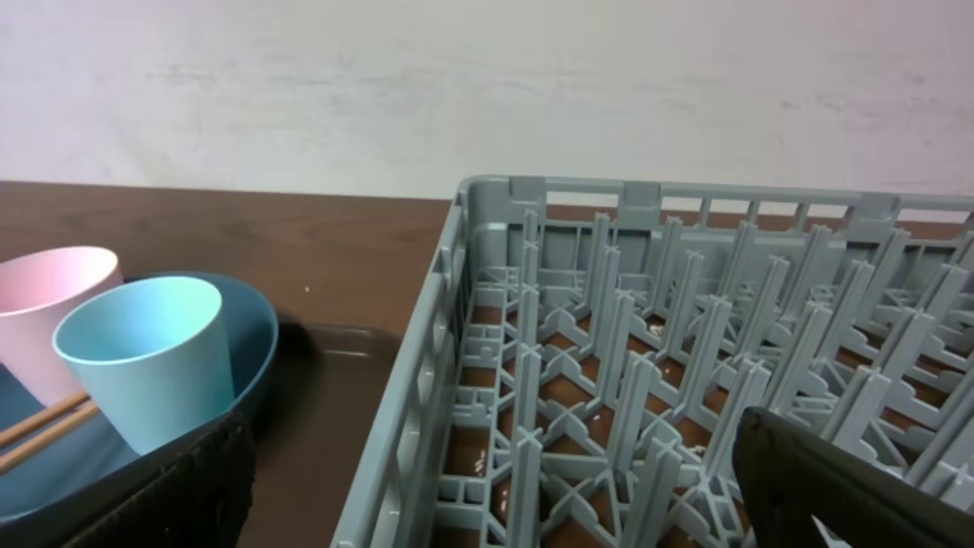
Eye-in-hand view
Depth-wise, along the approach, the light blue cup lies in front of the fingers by 16.6 centimetres.
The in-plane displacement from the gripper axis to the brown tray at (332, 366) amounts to 10.9 centimetres left and 13.8 centimetres down.
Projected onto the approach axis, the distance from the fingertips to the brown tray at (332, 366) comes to 22.2 centimetres.
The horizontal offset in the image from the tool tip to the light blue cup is 19.7 centimetres left.
